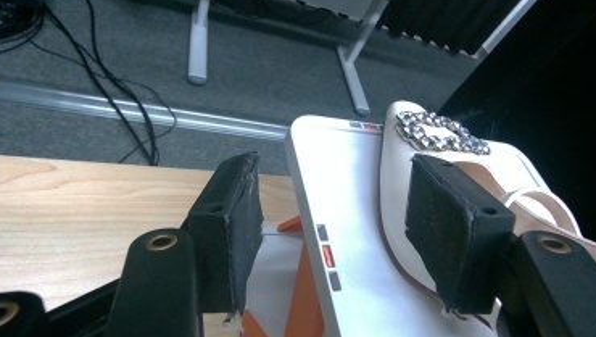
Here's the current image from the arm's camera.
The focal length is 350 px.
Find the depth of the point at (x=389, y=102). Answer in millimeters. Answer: 1821 millimeters
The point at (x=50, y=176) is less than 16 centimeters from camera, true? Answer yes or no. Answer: no
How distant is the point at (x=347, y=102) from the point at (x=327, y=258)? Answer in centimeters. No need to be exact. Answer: 157 centimeters
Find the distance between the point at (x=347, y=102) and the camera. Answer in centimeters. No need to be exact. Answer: 168 centimeters
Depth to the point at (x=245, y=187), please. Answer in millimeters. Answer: 89 millimeters
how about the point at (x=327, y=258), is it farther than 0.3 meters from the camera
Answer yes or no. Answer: no
